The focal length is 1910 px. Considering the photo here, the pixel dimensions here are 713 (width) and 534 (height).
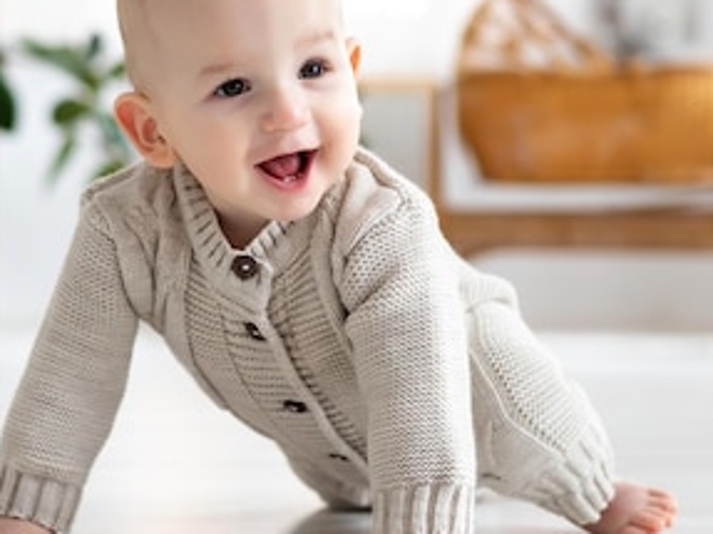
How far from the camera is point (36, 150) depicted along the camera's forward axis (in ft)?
17.5

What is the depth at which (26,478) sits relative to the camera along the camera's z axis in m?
1.35

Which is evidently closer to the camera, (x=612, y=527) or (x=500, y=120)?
(x=612, y=527)

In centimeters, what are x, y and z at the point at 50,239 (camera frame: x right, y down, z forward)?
(-86, -8, 532)

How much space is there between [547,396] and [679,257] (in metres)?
4.23

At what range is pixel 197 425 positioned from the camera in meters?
2.44

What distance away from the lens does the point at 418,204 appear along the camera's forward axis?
1341 millimetres

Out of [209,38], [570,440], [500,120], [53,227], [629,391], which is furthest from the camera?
[53,227]

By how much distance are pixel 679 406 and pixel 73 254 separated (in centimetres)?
162

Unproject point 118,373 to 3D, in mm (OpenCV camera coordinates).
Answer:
(-171, 77, 1368)

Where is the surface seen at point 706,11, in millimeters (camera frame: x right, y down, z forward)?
(1015, -742, 5540)

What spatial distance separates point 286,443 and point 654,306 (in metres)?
4.25

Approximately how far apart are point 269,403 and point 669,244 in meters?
3.35

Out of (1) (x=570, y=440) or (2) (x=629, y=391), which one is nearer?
(1) (x=570, y=440)

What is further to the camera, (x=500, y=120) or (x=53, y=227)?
(x=53, y=227)

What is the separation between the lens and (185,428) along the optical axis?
240 cm

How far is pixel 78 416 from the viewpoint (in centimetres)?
135

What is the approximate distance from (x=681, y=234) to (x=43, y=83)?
6.12 feet

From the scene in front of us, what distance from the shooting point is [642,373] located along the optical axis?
3500 millimetres

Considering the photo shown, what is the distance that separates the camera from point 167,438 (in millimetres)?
2282

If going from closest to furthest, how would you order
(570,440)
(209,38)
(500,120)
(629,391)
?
(209,38) < (570,440) < (629,391) < (500,120)

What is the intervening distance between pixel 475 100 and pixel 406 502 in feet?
11.0

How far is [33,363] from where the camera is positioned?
4.47 feet
